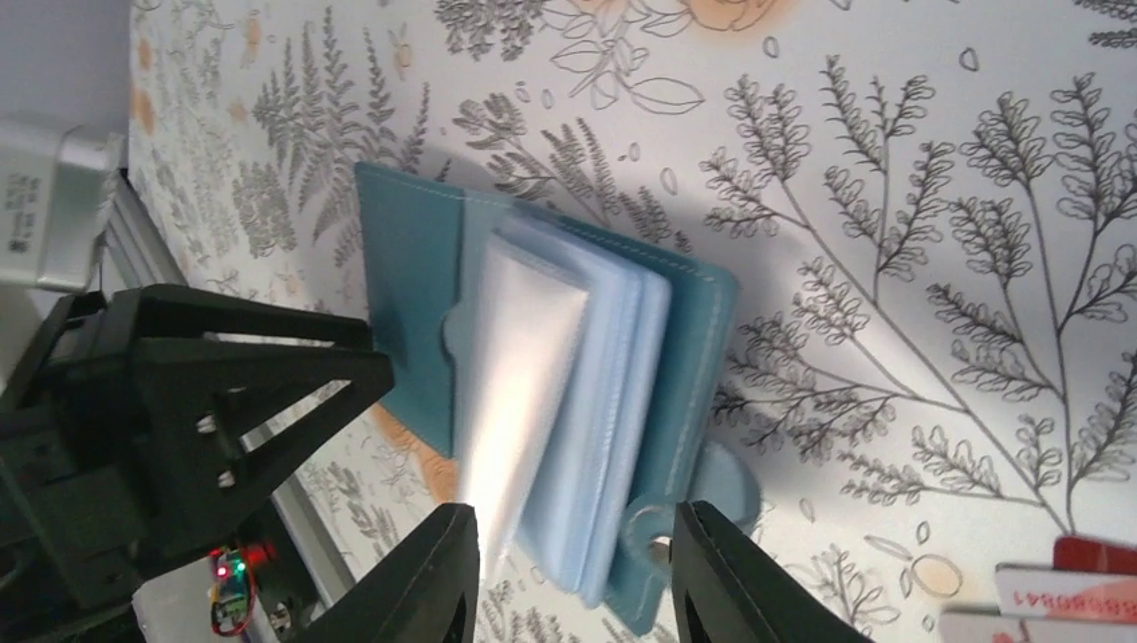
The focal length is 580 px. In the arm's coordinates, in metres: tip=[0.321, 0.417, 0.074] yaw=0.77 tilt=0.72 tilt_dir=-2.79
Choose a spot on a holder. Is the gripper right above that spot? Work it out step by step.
Holder: pixel (404, 281)
Spot straight below the gripper: (747, 426)
Error right in the image ≈ -0.132 m
Error up in the image ≈ 0.030 m
Image right, in the arm's axes = (cos(yaw), sin(yaw)) = (cos(0.77), sin(0.77)) = (0.718, 0.696)
Image up, in the arm's axes = (-sin(yaw), cos(yaw)) = (-0.696, 0.718)
Move = error right × image right + error up × image up = -0.132 × (0.718, 0.696) + 0.030 × (-0.696, 0.718) = (-0.116, -0.070) m
New position = tip + move = (0.321, 0.417) + (-0.116, -0.070) = (0.205, 0.347) m
Distance to move = √((-0.116)² + (-0.070)²) = 0.135 m
Lined up (within 0.02 m)? 0.135 ≥ 0.02, so no
